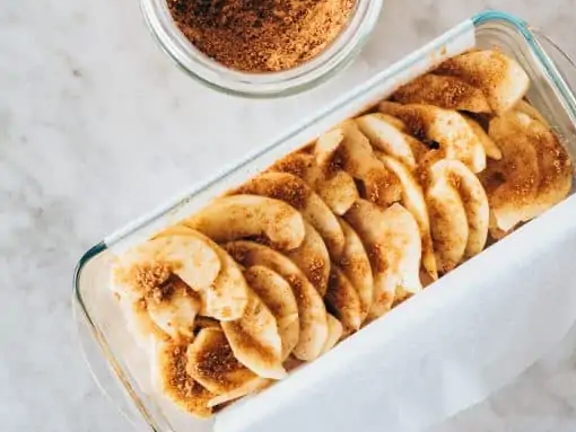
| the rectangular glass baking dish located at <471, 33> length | 0.255 m |
